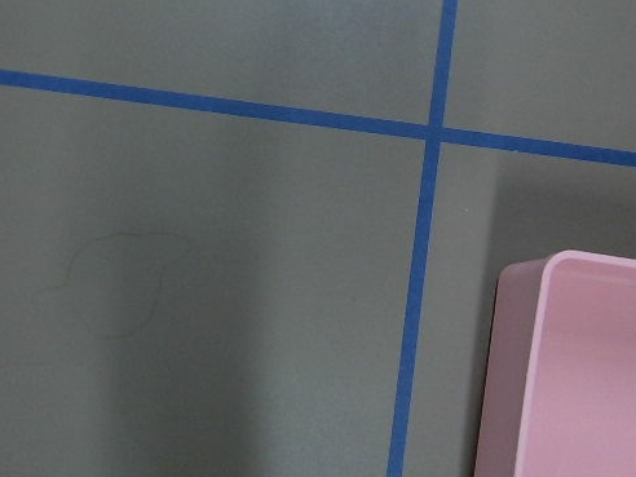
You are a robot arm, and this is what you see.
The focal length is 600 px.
(1) Checking: how far is the spot at (305, 453) from my camera right now?
[A] 59.9 centimeters
[B] 133.4 centimeters
[C] 89.4 centimeters
[D] 40.2 centimeters
Solution: D
(2) Can you tell how far the spot at (233, 100) is from the camera?
[A] 26.3 centimeters
[B] 40.2 centimeters
Solution: B
(3) Estimate how far the spot at (237, 122) lies from the spot at (233, 100) in the physical scene.
Solution: 1.5 centimeters.
(4) If I'm looking through this camera, how far away is the spot at (237, 122)?
[A] 18.8 centimeters
[B] 40.2 centimeters
[C] 8.7 centimeters
Solution: B
(5) How far does the camera sit from the spot at (215, 158)?
[A] 40.2 centimeters
[B] 58.2 centimeters
Solution: A
